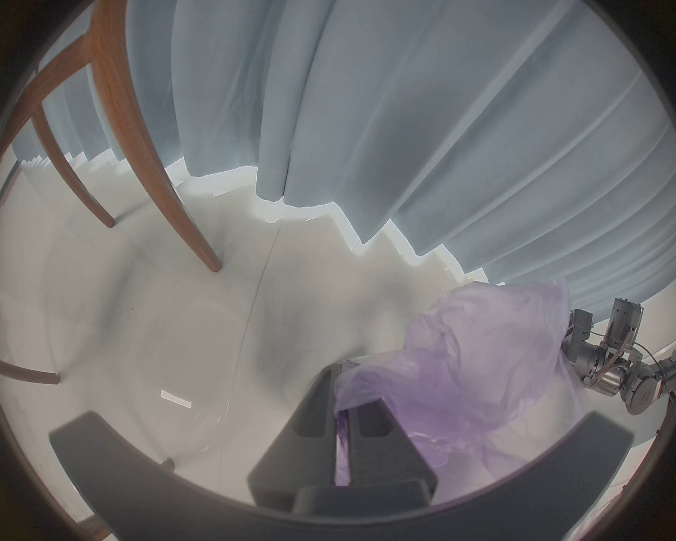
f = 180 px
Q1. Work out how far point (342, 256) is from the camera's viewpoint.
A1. The depth is 43.4 centimeters.

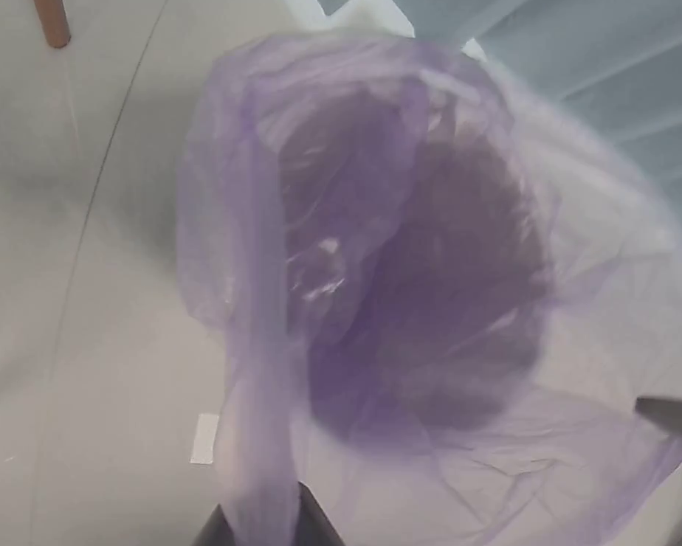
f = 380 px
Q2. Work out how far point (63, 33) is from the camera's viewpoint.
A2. The depth is 29.0 centimeters.

